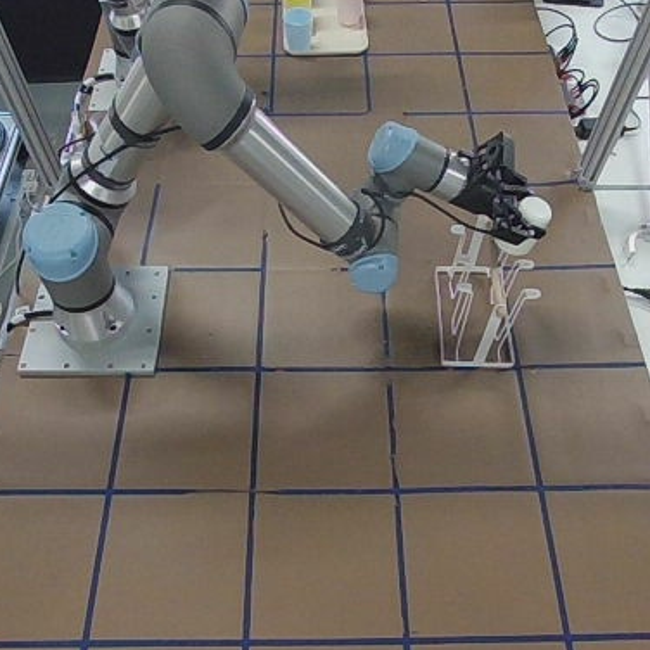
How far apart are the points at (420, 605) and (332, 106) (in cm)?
119.5
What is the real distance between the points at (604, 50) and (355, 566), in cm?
163.1
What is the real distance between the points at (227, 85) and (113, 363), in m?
0.578
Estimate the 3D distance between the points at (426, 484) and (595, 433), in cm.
31.8
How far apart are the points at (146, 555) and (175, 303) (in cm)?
50.4
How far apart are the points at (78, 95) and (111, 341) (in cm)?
74.5
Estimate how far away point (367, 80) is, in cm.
161.5
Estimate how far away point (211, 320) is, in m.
1.239
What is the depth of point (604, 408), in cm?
113.3
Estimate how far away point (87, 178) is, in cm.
106.1
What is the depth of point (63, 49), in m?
2.795
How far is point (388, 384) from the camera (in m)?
1.160
